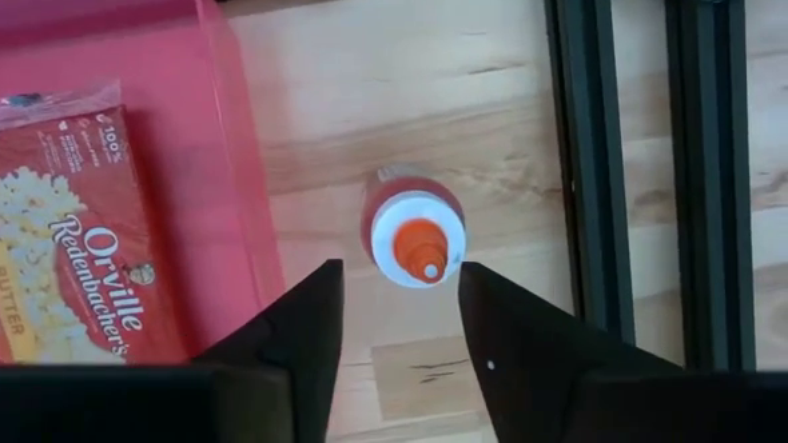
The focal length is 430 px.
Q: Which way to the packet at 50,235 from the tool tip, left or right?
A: That's left.
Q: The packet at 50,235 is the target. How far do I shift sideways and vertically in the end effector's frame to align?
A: Shift 16.3 centimeters left and 3.2 centimeters down.
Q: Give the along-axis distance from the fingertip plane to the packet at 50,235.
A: Looks like 9.4 centimeters.
